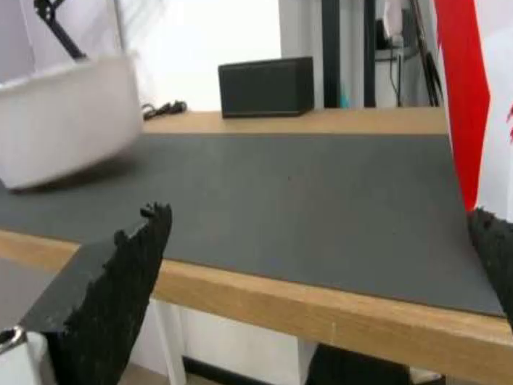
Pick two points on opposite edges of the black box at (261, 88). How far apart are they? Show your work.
Actual size ≈ 22.4 cm
Edges: (220, 92), (313, 85)
Size in pixels = √((313 − 220)² + (92 − 85)²) = 93 px
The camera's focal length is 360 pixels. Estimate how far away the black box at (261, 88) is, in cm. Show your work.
Depth = focal length × actual size ÷ size in pixels = 360 × 22.4 ÷ 93 = 86.7 cm
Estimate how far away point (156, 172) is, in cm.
52.9
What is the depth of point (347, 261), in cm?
27.7
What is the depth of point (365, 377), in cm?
122.7
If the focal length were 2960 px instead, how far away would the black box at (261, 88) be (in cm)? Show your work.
Depth = focal length × actual size ÷ size in pixels = 2960 × 22.4 ÷ 93 = 712.9 cm
